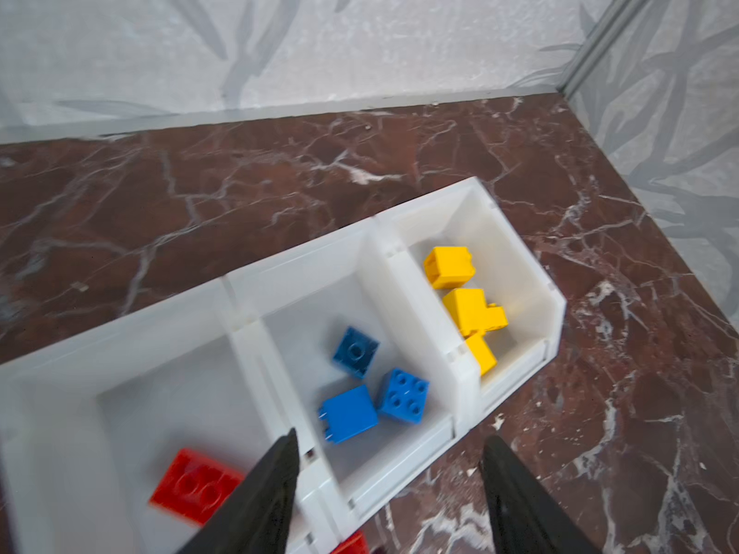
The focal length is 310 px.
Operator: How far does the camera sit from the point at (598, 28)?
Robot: 506 millimeters.
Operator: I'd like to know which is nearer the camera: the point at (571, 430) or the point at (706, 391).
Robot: The point at (571, 430).
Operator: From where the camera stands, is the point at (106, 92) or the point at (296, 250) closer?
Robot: The point at (296, 250).
